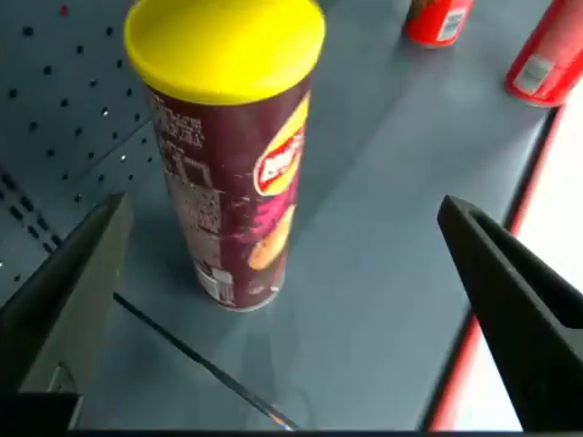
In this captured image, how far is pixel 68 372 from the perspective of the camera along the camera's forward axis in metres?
0.077

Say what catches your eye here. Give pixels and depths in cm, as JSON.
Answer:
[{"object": "can", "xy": [228, 158], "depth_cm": 15.7}]

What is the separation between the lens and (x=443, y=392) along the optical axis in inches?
10.74

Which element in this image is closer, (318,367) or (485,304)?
(485,304)

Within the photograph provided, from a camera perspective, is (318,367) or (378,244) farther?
(378,244)

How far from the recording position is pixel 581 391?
0.076m

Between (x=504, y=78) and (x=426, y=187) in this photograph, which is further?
(x=504, y=78)

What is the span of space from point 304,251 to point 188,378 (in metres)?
0.129

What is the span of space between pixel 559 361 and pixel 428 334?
0.225 m

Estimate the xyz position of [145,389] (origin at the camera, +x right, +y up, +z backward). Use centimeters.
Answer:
(-9.9, -11.5, -26.1)

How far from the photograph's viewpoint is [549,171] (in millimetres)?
400

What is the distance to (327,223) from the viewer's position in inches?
13.58

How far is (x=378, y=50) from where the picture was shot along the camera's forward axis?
0.498 metres

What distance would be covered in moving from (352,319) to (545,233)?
191 mm

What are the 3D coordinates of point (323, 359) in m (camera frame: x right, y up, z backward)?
(0.022, -0.098, -0.280)

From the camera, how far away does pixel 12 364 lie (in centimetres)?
6.4

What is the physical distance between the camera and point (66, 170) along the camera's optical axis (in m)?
0.281

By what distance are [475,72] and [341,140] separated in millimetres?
198
